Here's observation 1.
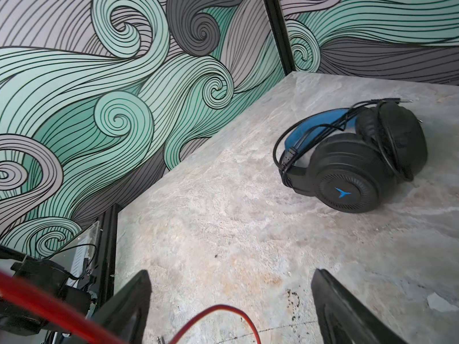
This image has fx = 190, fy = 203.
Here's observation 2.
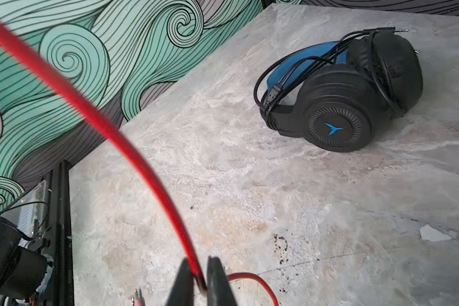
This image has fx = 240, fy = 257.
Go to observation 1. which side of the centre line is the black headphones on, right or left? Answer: right
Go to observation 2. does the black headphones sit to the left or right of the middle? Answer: right
